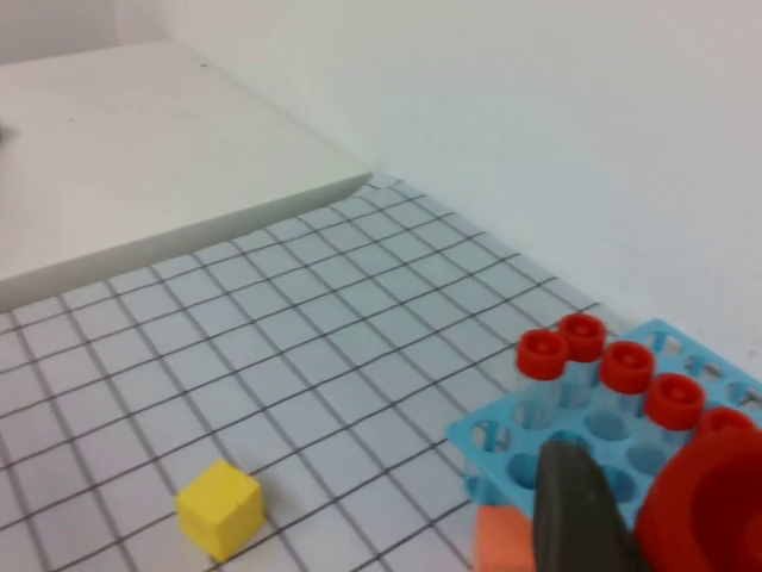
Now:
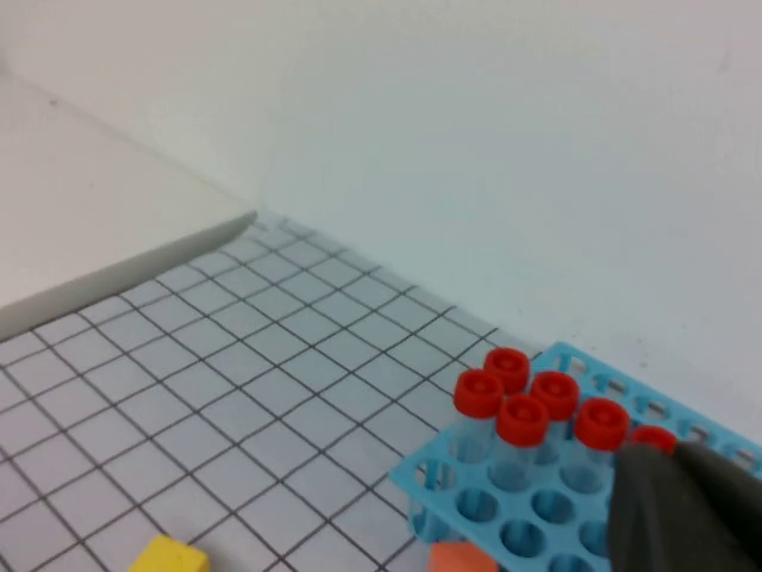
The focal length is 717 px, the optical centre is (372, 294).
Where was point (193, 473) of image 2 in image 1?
[267, 409]
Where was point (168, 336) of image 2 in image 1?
[268, 281]
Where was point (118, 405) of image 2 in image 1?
[212, 340]
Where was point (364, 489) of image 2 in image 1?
[428, 446]
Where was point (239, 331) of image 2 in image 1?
[334, 283]
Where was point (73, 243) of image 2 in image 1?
[197, 191]
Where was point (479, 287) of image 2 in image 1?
[584, 259]
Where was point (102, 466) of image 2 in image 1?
[187, 393]
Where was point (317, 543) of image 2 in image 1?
[371, 491]
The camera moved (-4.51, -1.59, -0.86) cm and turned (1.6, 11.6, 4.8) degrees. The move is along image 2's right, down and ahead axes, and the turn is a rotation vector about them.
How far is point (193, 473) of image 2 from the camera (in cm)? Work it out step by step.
Match in image 1: (267, 409)
Lens distortion: small
Without the rotation = (267, 409) rotated by (-1.6, -11.6, -4.8) degrees = (123, 451)
Shift in x = 123 - 193 = -70 px
Pixels from centre = 123 - 372 = -249 px
Depth = (focal length * move right - pixels from centre * move ahead) / shift = (717 * (-4.51) - (-249) * (-0.86)) / (-70) = (-3233.67 - 214.14) / (-70) = -3447.81 / (-70) = 49.3 cm
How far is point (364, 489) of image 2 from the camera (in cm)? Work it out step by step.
Match in image 1: (428, 446)
Lens distortion: small
Without the rotation = (428, 446) rotated by (-1.6, -11.6, -4.8) degrees = (296, 468)
Shift in x = 296 - 364 = -68 px
Pixels from centre = 296 - 372 = -76 px
Depth = (focal length * move right - pixels from centre * move ahead) / shift = (717 * (-4.51) - (-76) * (-0.86)) / (-68) = (-3233.67 - 65.36) / (-68) = -3299.03 / (-68) = 48.5 cm
